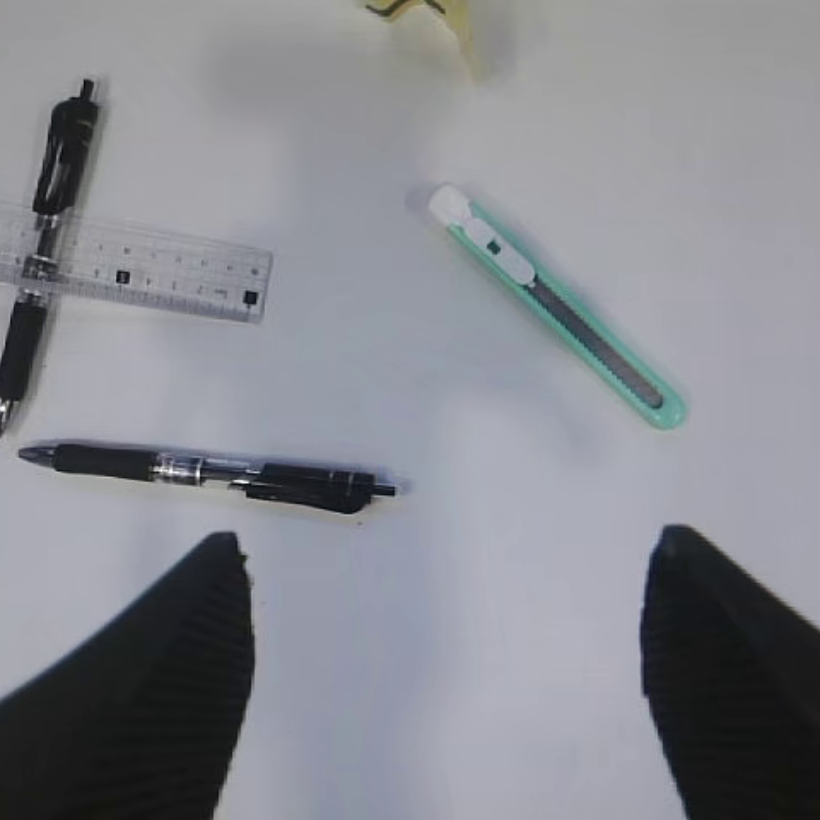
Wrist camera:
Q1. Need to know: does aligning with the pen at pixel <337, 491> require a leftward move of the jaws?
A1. Yes.

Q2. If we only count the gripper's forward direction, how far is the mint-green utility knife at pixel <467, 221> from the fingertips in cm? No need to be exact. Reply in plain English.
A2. About 22 centimeters.

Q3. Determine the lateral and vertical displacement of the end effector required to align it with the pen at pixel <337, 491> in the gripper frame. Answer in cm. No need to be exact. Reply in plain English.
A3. You'd move 4 centimeters left and 10 centimeters down.

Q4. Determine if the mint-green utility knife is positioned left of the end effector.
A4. No.

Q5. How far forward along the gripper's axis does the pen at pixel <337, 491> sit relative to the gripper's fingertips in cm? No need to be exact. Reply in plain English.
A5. That'd be 17 centimeters.

